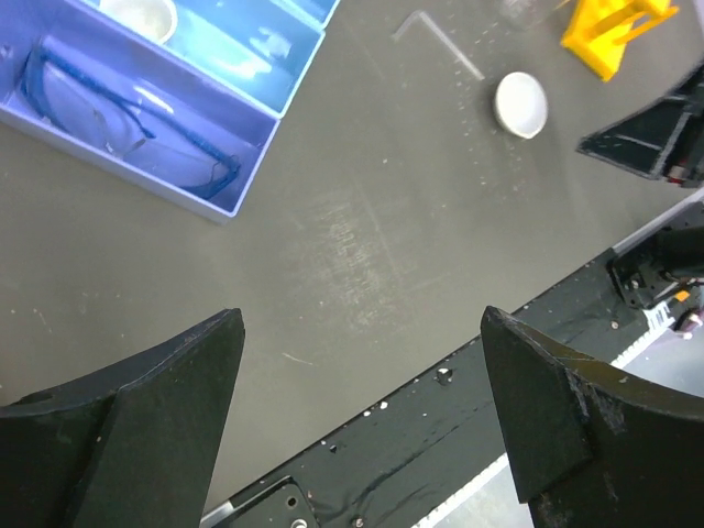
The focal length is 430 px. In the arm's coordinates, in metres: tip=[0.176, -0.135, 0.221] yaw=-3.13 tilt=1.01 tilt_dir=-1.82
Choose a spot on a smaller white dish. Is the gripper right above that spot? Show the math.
Smaller white dish: pixel (519, 101)
Where the gripper would land: (262, 311)
Error right in the image ~ 0.255 m
Error up in the image ~ 0.213 m
Image right, in the arm's axes = (cos(yaw), sin(yaw)) = (cos(-3.13), sin(-3.13)) = (-1.000, -0.012)
Image up, in the arm's axes = (-sin(yaw), cos(yaw)) = (0.012, -1.000)
Move = error right * image right + error up * image up = 0.255 * (-1.000, -0.012) + 0.213 * (0.012, -1.000) = (-0.252, -0.216) m
Target = tip + move = (0.176, -0.135) + (-0.252, -0.216) = (-0.076, -0.351) m
Distance to move = sqrt((-0.252)**2 + (-0.216)**2) = 0.332 m
Lined up (within 0.02 m)? 0.332 >= 0.02, so no
